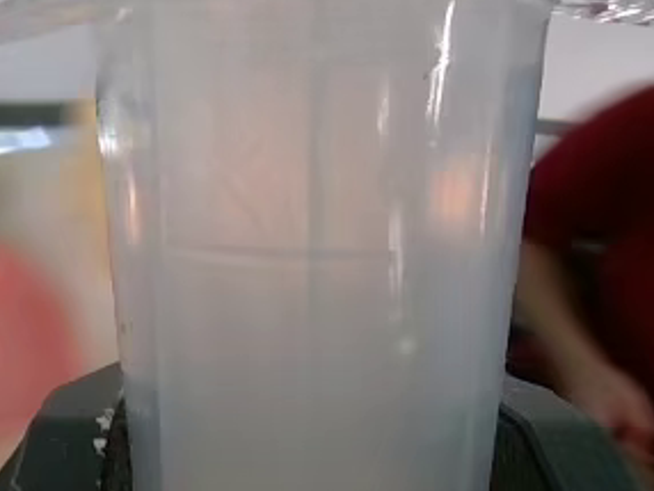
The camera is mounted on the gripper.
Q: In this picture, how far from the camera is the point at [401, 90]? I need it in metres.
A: The distance between the lens and the point at [401, 90] is 0.071 metres.
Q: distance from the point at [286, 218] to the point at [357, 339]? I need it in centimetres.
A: The Euclidean distance from the point at [286, 218] to the point at [357, 339] measures 1.1 centimetres.
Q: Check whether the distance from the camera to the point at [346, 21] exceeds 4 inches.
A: No
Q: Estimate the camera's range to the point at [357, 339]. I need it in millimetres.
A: From the lens, the point at [357, 339] is about 73 millimetres away.
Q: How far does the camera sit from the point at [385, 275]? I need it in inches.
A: From the viewpoint of this photo, the point at [385, 275] is 2.9 inches away.
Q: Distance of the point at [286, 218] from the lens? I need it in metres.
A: In camera coordinates, the point at [286, 218] has a depth of 0.072 metres.
